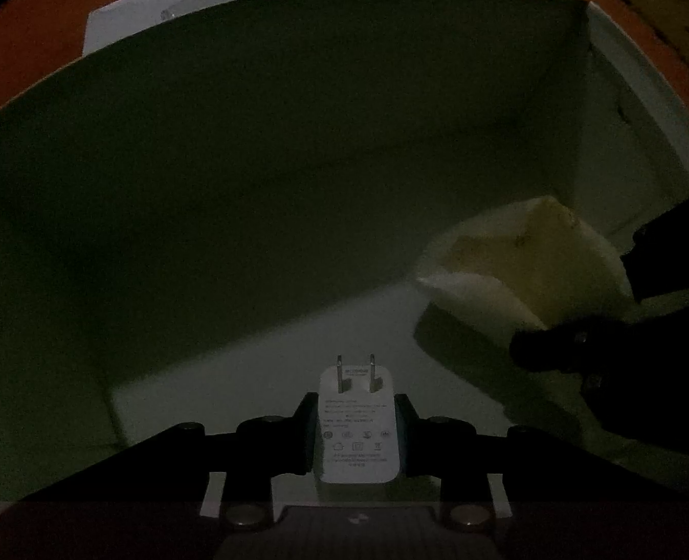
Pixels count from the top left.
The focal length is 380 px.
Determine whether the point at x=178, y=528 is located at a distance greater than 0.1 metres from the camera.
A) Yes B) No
B)

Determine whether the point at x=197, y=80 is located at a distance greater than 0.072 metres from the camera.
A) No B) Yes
B)

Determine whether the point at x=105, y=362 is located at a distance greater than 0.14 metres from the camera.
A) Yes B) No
A)

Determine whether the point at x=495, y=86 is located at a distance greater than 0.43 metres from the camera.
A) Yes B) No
B)

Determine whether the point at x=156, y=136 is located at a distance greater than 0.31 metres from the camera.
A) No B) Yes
A)

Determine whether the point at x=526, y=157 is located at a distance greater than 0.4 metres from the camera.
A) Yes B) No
B)

